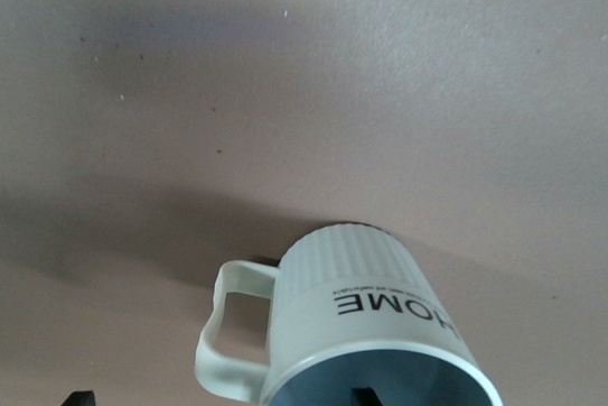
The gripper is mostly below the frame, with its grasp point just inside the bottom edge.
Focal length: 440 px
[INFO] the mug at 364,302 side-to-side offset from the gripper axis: right by 4.9 centimetres
